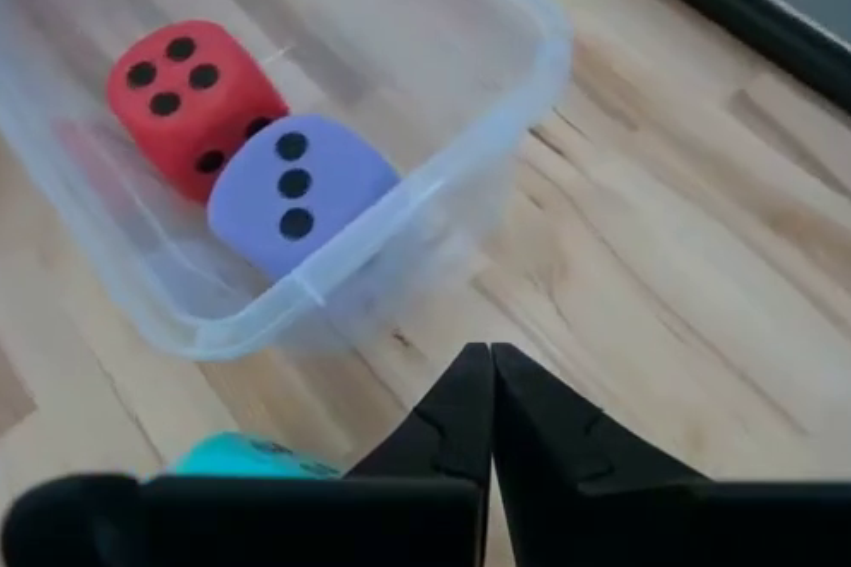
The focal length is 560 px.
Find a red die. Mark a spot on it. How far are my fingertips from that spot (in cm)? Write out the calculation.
Where the fingertips would meet: at (492, 364), depth ≈ 10.9 cm
Red die: at (190, 93), depth ≈ 29.4 cm
Forward = object depth - fingertip depth = 29.4 - 10.9 = 18.5 cm
Right of the fingertips ≈ -14.1 cm
Down from the fingertips ≈ -11.1 cm
Straight-line distance = √(forward² + right² + down²) = √(18.5² + (-14.1)² + (-11.1)²) = 25.8 cm
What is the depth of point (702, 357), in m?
0.308
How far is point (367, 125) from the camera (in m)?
0.378
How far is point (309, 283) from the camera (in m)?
0.185
